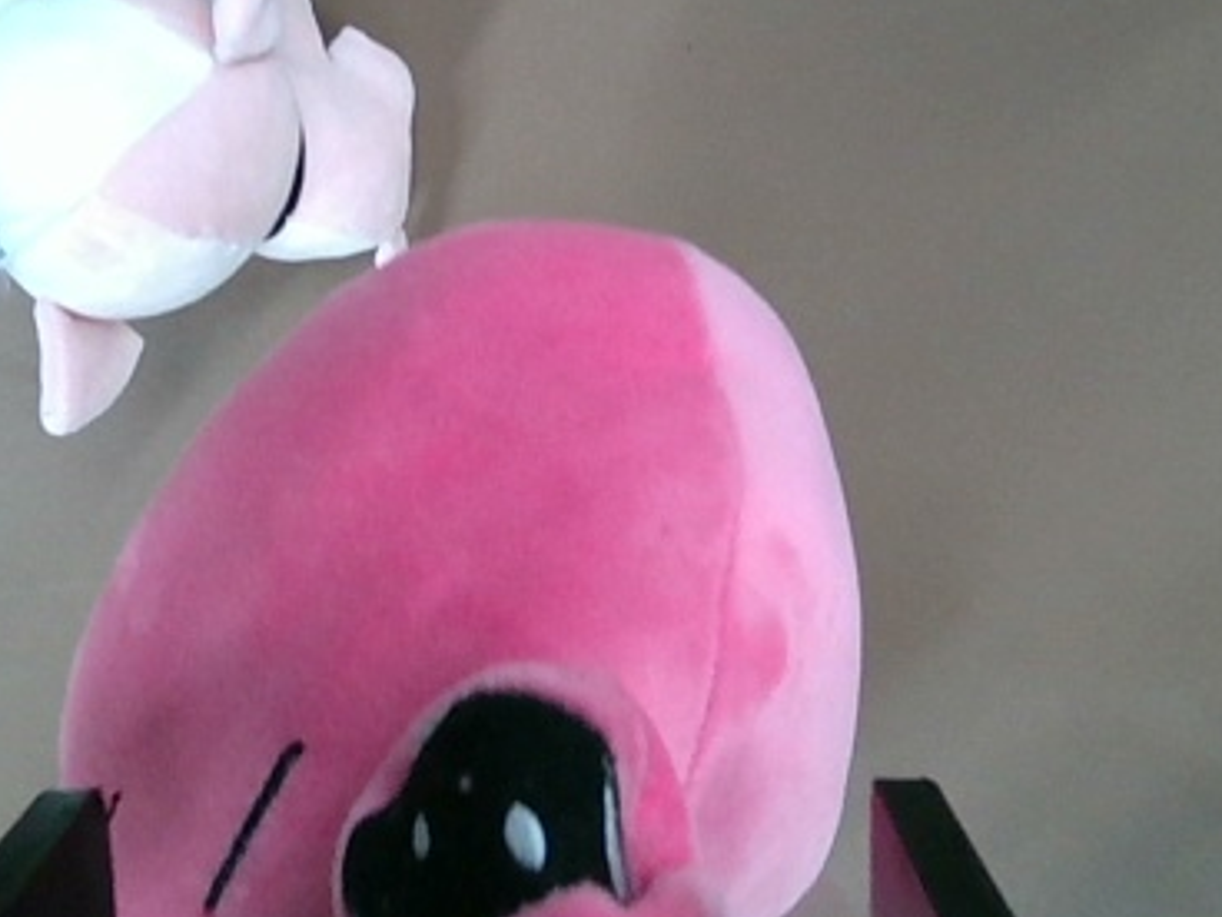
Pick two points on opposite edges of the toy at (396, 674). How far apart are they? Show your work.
Physical size ~ 11.8 cm
Edges: (74, 674), (858, 674)
Size in the image = 858 - 74 = 784 px
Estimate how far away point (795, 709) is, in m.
0.18
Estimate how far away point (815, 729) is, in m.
0.19
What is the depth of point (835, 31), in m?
0.51
